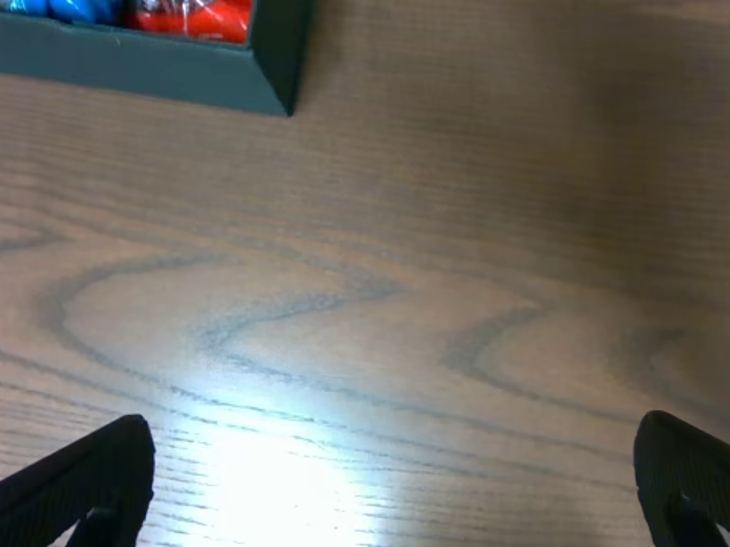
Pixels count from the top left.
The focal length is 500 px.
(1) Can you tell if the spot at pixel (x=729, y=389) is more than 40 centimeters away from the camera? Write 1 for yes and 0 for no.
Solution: 0
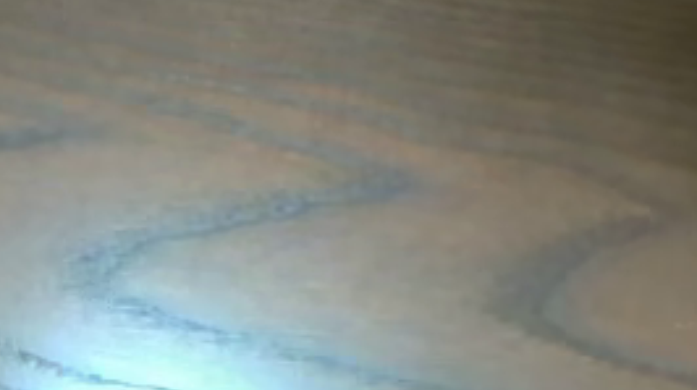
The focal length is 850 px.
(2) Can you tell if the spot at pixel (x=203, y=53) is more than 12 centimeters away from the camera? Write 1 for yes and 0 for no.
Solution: 1
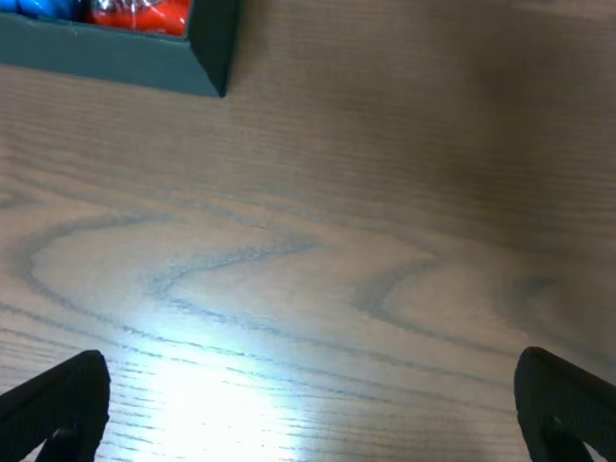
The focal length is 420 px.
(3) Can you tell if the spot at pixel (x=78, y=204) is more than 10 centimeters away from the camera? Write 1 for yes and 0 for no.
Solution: 1
